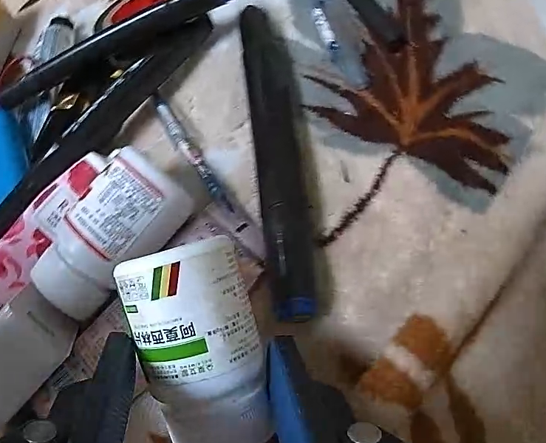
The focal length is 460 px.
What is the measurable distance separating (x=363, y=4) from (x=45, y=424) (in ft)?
0.661

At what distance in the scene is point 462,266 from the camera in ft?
0.442

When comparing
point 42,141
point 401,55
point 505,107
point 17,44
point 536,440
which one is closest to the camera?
point 536,440

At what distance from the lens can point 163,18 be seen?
0.193 meters

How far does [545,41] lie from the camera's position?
16.3 centimetres

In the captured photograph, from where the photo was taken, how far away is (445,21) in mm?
182

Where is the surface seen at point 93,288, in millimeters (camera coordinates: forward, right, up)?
(149, -62, -23)

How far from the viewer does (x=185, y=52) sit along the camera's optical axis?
199 mm

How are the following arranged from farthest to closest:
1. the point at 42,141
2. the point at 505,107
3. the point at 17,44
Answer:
the point at 17,44 > the point at 42,141 > the point at 505,107

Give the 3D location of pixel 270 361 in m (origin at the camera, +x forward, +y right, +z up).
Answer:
(0.109, 0.000, -0.034)

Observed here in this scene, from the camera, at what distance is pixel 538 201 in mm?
136

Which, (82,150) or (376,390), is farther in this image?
(82,150)

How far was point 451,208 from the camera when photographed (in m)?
0.145

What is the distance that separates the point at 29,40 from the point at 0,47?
0.024 metres

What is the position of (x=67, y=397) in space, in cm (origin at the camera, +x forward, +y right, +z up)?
(8.3, -4.2, -3.7)

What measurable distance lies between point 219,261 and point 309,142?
0.273 ft

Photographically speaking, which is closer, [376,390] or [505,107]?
[376,390]

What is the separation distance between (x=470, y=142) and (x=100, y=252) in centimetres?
13.6

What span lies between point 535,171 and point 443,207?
0.038m

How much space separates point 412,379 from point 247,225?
0.265 feet

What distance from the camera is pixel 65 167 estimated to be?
0.591 ft

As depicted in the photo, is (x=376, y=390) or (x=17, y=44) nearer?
(x=376, y=390)

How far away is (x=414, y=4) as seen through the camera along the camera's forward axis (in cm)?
19.2
